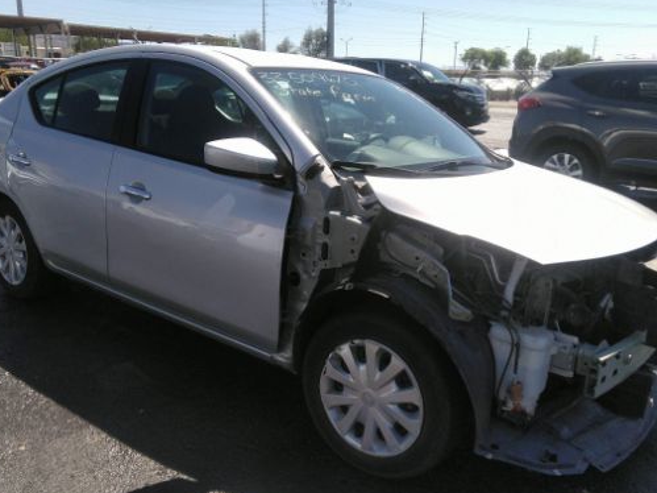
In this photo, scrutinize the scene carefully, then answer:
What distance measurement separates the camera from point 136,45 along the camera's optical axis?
393 centimetres

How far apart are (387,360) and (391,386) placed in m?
0.11

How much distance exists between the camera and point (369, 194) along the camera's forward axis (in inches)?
113

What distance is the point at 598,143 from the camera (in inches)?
307

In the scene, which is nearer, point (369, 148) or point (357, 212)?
point (357, 212)

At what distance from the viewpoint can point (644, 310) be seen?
2928 mm

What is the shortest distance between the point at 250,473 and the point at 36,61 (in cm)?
2887

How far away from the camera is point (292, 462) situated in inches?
116

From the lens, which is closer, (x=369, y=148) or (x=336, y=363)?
(x=336, y=363)

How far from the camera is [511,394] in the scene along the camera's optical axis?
2.54 metres

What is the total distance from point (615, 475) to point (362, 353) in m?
1.24

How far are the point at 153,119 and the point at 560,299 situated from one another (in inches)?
89.2

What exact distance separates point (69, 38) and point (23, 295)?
47.6m

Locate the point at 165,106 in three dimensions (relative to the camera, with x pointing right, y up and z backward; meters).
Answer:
(-0.87, 0.75, -3.60)

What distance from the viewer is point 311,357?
2.93 meters

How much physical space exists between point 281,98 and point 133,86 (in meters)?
1.00

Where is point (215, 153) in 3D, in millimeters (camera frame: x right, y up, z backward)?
(-490, 402, -2919)

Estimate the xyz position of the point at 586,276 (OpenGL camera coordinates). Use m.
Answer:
(1.11, -0.13, -2.92)

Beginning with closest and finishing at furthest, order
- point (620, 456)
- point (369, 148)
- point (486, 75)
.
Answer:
point (620, 456) < point (369, 148) < point (486, 75)

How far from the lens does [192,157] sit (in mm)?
3393

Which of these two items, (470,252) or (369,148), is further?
(369,148)

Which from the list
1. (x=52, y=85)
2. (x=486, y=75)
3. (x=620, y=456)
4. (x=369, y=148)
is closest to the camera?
(x=620, y=456)

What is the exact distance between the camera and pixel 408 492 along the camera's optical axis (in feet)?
9.08
